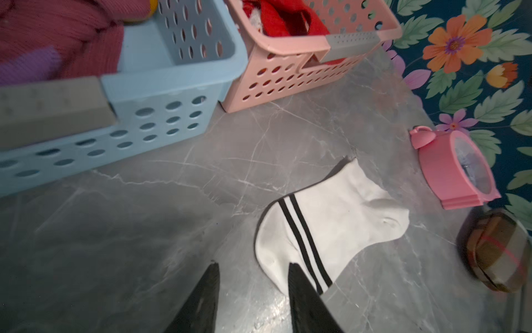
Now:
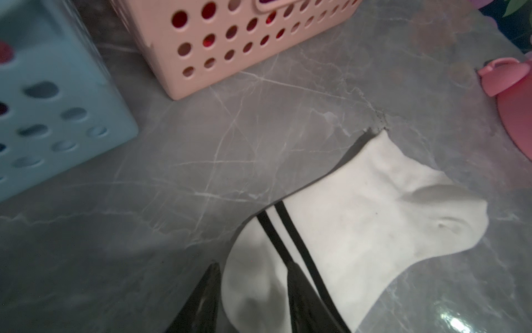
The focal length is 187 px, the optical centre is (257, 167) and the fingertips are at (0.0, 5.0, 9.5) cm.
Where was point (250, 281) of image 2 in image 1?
[274, 243]
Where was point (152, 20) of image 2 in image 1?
[250, 71]
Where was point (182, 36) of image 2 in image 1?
[257, 79]
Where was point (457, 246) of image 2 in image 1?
[392, 236]
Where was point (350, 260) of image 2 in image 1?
[333, 238]
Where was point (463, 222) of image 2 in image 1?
[396, 221]
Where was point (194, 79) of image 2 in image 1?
[246, 102]
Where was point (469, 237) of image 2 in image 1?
[399, 231]
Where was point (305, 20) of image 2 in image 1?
[316, 78]
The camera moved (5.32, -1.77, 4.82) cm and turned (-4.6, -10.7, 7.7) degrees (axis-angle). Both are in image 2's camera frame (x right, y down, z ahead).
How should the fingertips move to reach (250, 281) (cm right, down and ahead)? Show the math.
In image 1: (274, 243)
Lens distortion: small
Corrected for the turn = (274, 243) rotated by (4.6, 10.7, -7.7) degrees = (318, 223)
Parallax in x = 318 - 250 = 68 px
Pixels from centre = 318 - 257 = 61 px
Depth = (focal length · move right - pixels from centre · move ahead) / parallax = (187 · 5.32 - 61 · 4.82) / 68 = (994.84 - 294.02) / 68 = 700.82 / 68 = 10.3 cm
Right of the camera ≈ -0.4 cm
Down from the camera ≈ 5.9 cm
From the fingertips = (right, down, depth) - fingertips = (-0.4, 5.9, 10.3) - (0.0, 5.0, 9.5) = (-0.4, 0.9, 0.8) cm
Is that point where the fingertips would close? maybe
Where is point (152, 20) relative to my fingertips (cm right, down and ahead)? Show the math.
In image 1: (250, 71)
Lens distortion: small
Corrected for the turn = (250, 71) rotated by (4.6, 10.7, -7.7) degrees = (271, 50)
Parallax in x = 271 - 152 = 119 px
Pixels from centre = 271 - 257 = 14 px
Depth = (focal length · move right - pixels from centre · move ahead) / parallax = (187 · 5.32 - 14 · 4.82) / 119 = (994.84 - 67.48) / 119 = 927.36 / 119 = 7.8 cm
Right of the camera ≈ -4.4 cm
Down from the camera ≈ -5.8 cm
From the fingertips = (right, down, depth) - fingertips = (-4.4, -5.8, 7.8) - (0.0, 5.0, 9.5) = (-4.4, -10.8, -1.7) cm
Is that point where the fingertips would close? no
